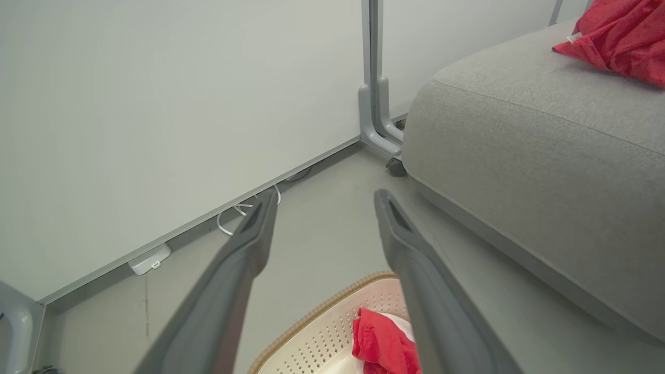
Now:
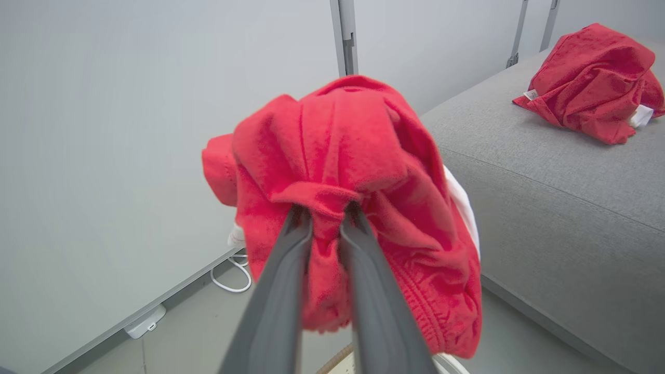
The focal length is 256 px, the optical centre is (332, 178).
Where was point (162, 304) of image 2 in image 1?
[166, 244]
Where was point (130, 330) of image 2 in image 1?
[134, 266]
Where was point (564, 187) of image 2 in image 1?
[608, 129]
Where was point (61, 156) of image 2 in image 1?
[67, 71]
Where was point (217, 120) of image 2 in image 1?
[230, 53]
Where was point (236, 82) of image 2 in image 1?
[251, 12]
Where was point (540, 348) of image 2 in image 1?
[552, 315]
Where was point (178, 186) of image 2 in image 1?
[187, 120]
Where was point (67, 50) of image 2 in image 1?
out of view
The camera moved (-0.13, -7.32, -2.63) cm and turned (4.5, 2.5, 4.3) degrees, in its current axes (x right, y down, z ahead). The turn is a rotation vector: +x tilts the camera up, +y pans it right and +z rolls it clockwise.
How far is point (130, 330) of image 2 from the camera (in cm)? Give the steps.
In image 1: (134, 266)
Lens distortion: too large to triangulate
Estimated depth ≈ 60.4 cm
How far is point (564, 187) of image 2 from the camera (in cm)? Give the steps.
In image 1: (608, 129)
Lens distortion: too large to triangulate
Estimated depth ≈ 34.2 cm
